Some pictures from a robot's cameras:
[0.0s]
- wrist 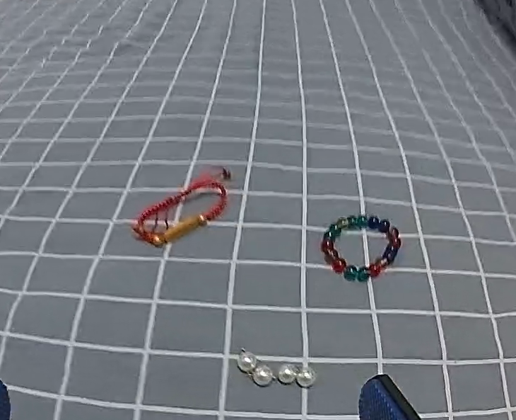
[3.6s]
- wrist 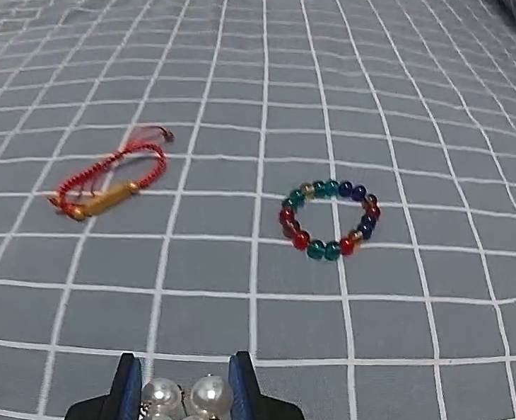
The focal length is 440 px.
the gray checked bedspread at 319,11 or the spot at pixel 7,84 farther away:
gray checked bedspread at 319,11
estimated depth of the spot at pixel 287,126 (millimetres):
334
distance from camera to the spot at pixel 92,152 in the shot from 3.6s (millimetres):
297
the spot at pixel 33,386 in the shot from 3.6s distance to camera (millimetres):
178
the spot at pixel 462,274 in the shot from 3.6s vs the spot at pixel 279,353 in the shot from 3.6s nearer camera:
spot at pixel 279,353 in the shot from 3.6s
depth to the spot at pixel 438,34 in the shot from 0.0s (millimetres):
660
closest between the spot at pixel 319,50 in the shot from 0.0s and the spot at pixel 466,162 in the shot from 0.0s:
spot at pixel 466,162 in the shot from 0.0s
